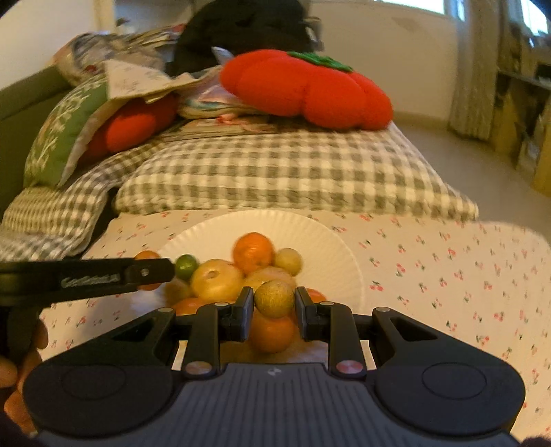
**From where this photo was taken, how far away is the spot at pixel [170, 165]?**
about 15.2 in

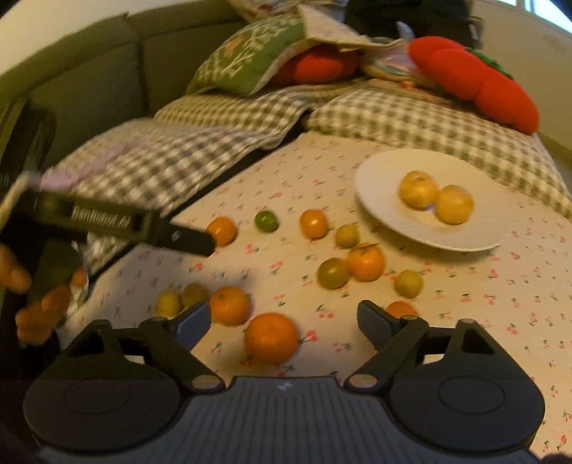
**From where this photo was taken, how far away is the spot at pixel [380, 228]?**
about 12.0 in

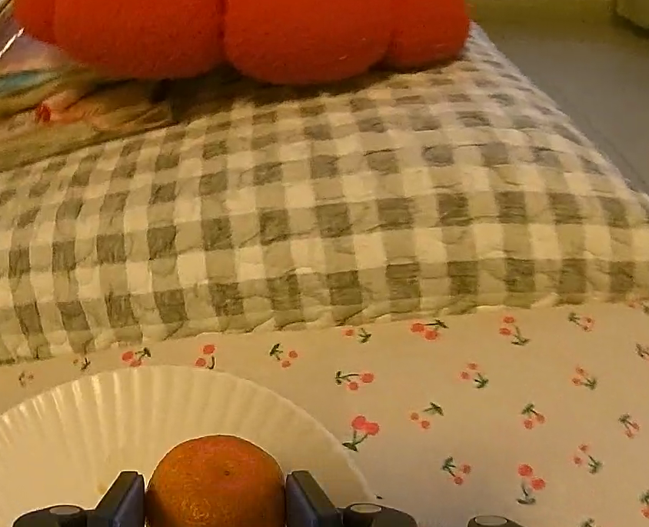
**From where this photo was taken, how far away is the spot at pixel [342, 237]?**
about 11.3 in

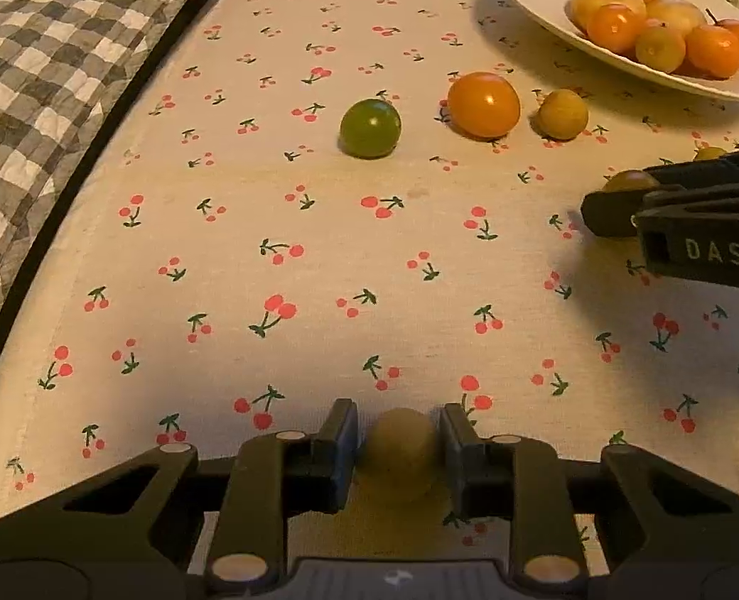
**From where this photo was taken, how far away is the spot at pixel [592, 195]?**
about 7.8 in

